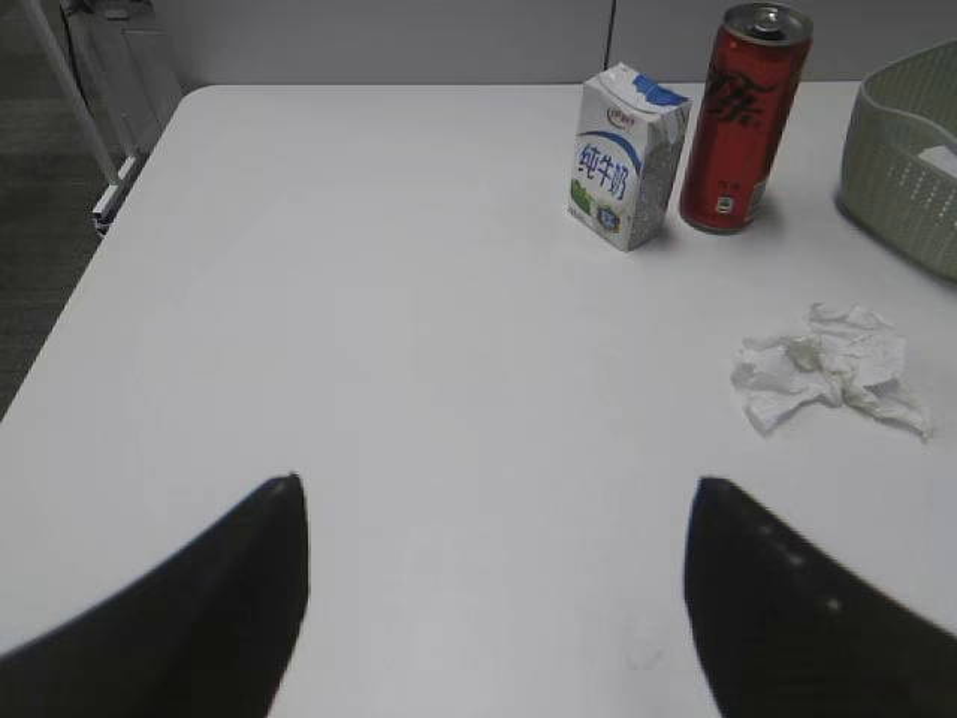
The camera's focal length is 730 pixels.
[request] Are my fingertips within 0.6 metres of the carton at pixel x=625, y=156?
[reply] Yes
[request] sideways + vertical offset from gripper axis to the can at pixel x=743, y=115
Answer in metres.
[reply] 0.160 metres right; 0.041 metres up
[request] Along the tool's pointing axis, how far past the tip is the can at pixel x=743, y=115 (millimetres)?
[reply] 384 millimetres
